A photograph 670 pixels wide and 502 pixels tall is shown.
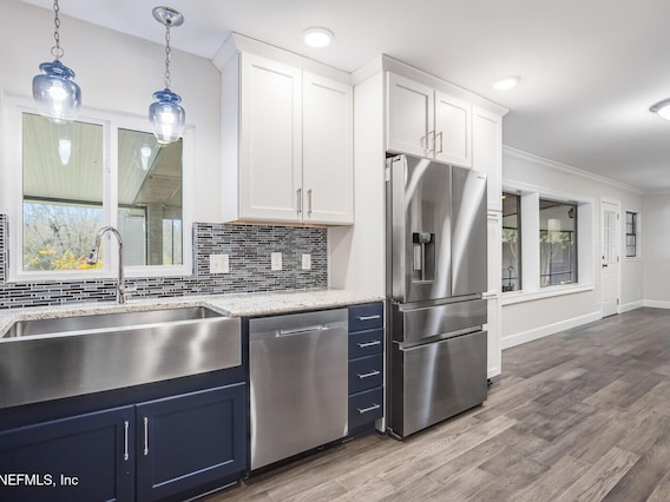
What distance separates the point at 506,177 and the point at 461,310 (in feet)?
8.44

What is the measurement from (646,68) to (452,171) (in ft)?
4.98

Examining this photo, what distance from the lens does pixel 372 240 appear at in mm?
2480

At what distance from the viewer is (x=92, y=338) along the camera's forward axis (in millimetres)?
1445

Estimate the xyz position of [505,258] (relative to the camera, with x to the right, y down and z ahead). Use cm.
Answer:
(225, 10, 491)

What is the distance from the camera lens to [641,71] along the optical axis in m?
2.61

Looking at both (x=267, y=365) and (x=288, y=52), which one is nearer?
(x=267, y=365)

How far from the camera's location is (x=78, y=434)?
143cm

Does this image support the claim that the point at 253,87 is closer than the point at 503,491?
No

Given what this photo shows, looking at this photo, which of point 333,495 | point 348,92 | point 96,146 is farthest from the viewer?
point 348,92

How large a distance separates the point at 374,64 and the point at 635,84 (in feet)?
6.68

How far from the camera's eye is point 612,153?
479 centimetres

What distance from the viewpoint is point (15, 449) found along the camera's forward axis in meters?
1.32

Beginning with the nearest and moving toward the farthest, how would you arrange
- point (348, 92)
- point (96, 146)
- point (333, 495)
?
point (333, 495)
point (96, 146)
point (348, 92)

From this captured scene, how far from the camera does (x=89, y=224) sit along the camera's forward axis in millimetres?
2086

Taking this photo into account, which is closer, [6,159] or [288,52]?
[6,159]

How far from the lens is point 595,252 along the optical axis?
6101mm

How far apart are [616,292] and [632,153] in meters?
3.17

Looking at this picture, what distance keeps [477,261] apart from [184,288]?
6.65ft

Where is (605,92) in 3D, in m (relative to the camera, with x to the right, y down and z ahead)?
(2.14, -1.25, 2.95)

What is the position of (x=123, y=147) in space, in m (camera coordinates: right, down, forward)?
(-1.29, -0.63, 2.21)

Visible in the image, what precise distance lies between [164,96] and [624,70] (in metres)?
3.02

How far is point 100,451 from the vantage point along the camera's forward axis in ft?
4.85
